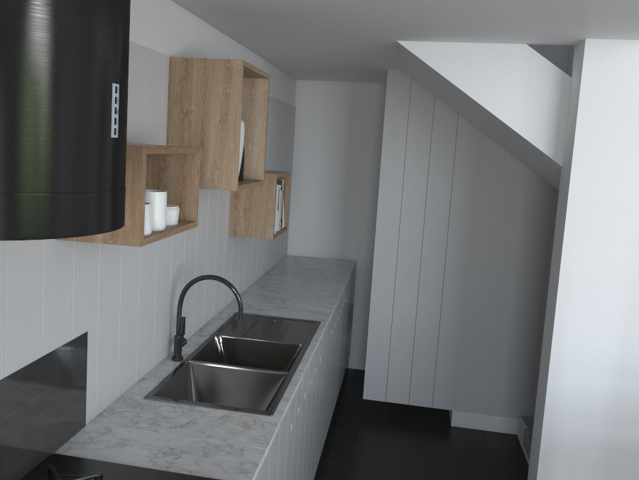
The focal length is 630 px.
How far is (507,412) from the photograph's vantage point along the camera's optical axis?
4.17 m

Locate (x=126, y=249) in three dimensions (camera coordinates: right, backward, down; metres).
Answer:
(-0.65, -2.09, 0.03)

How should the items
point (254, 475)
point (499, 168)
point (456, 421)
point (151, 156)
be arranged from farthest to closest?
point (456, 421)
point (499, 168)
point (151, 156)
point (254, 475)

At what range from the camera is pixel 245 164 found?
277 centimetres

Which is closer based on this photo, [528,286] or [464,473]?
[464,473]

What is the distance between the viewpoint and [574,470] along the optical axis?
9.64 feet

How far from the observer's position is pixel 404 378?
4.24 meters

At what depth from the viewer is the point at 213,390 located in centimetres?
249

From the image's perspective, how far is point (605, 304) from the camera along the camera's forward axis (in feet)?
9.24

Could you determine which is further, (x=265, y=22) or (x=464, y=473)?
(x=464, y=473)

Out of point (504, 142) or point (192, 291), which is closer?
point (192, 291)

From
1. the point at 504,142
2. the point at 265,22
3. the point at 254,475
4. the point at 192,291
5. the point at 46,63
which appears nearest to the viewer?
the point at 46,63

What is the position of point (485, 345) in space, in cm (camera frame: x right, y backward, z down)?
(107, -413, 68)

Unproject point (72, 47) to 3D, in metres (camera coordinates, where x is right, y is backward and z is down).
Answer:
(-0.38, -0.93, -0.29)

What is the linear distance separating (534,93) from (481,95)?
0.23 meters

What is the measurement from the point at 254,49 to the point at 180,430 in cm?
221

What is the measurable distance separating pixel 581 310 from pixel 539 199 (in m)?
1.27

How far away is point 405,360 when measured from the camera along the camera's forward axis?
13.8 ft

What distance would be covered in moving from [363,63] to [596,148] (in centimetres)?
155

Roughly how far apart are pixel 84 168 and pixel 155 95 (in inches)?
51.8

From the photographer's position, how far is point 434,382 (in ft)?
13.8

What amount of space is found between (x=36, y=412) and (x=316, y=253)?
11.6 ft

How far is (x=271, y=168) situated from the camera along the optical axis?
425 centimetres
